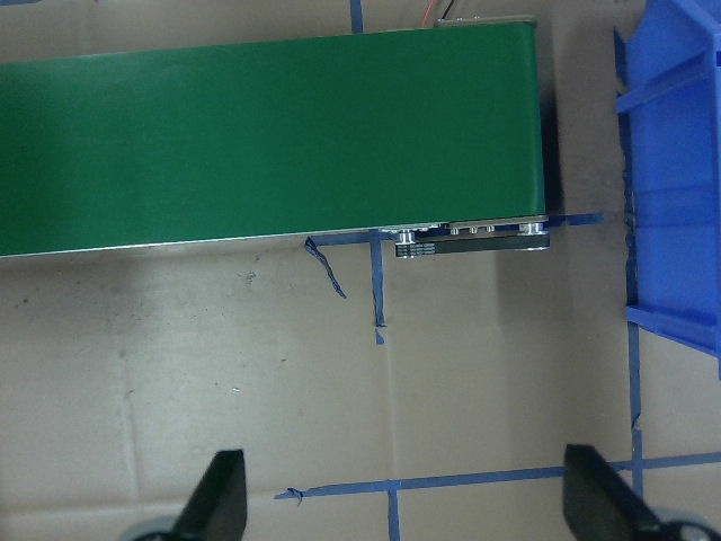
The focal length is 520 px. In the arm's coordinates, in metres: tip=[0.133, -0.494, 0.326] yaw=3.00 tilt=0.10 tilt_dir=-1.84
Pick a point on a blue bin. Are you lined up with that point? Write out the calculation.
Blue bin: at (669, 62)
Spot straight below the gripper: (372, 328)
Offset right in the picture ≈ 0.231 m
Offset up in the picture ≈ 0.210 m
Picture right, in the arm's axes = (cos(yaw), sin(yaw)) = (cos(3.00), sin(3.00)) = (-0.990, 0.141)
Picture up, in the arm's axes = (-sin(yaw), cos(yaw)) = (-0.141, -0.990)
Move = offset right × picture right + offset up × picture up = 0.231 × (-0.990, 0.141) + 0.210 × (-0.141, -0.990) = (-0.258, -0.175) m
New position = tip + move = (0.133, -0.494) + (-0.258, -0.175) = (-0.125, -0.669) m
Distance to move = √((-0.258)² + (-0.175)²) = 0.312 m
Lined up (within 0.02 m)? 0.312 ≥ 0.02, so no
